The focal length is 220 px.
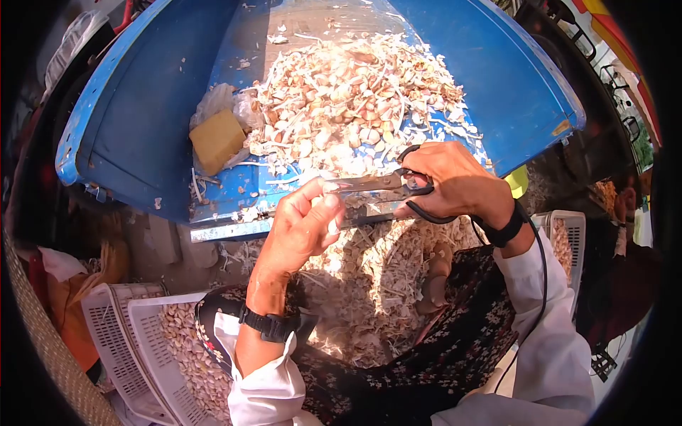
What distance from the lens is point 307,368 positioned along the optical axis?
0.892 feet

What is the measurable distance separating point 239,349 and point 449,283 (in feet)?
1.56

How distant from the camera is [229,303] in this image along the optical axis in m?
0.27

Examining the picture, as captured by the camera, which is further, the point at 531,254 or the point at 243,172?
the point at 243,172

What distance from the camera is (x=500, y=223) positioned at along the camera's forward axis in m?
0.19

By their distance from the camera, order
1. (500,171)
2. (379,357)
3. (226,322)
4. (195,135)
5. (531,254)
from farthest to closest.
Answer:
(379,357) → (500,171) → (195,135) → (226,322) → (531,254)

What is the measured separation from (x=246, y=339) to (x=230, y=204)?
20.6 cm

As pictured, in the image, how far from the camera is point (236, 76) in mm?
403

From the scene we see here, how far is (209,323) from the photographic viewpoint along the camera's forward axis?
228 millimetres

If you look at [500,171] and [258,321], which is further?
[500,171]

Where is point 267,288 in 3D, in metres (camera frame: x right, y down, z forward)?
(-0.077, 0.097, 0.225)

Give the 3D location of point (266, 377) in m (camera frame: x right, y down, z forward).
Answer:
(-0.082, 0.206, 0.186)

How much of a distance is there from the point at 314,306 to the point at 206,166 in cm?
49.2

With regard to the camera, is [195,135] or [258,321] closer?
[258,321]

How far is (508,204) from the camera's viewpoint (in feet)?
0.64

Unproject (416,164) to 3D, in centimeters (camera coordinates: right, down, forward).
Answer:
(9.2, -4.3, 23.2)

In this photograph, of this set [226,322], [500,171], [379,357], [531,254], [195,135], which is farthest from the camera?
[379,357]

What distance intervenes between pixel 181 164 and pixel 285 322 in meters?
0.30

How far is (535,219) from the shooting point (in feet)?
1.61

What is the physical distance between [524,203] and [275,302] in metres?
1.12

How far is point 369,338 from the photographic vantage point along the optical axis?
564mm

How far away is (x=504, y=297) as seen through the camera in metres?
0.24

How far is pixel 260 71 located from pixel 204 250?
1.825ft
